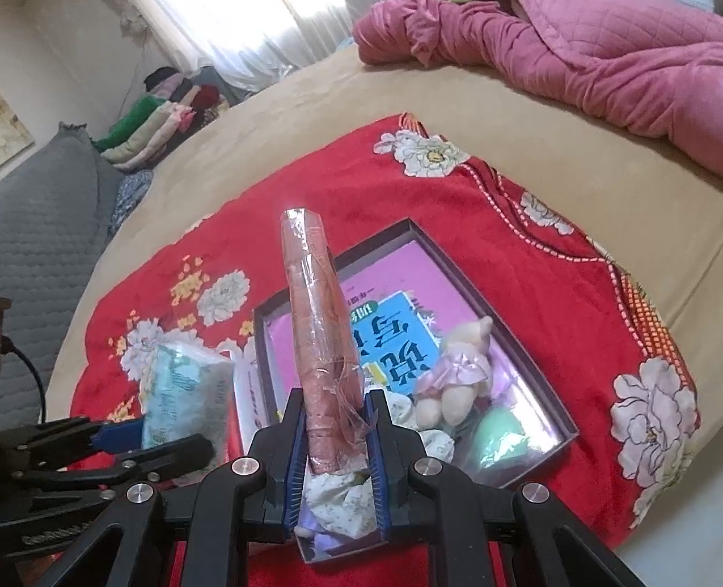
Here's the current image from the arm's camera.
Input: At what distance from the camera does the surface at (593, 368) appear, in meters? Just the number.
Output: 0.239
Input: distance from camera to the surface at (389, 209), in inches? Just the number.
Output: 18.5
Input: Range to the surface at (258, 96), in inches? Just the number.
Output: 58.5
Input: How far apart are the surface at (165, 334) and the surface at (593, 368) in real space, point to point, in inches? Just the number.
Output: 24.1
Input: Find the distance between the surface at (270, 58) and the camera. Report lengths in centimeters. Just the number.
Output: 216.2
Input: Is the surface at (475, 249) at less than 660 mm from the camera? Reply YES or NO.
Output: YES
